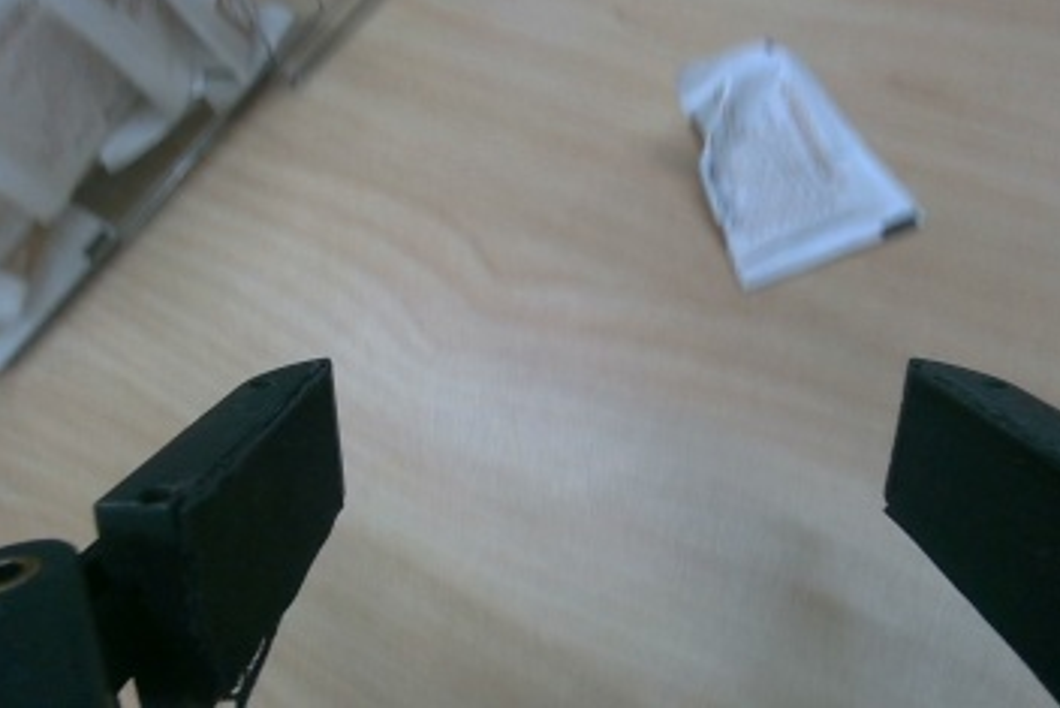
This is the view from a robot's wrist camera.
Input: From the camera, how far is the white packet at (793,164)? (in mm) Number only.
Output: 174
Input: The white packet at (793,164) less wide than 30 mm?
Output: No.
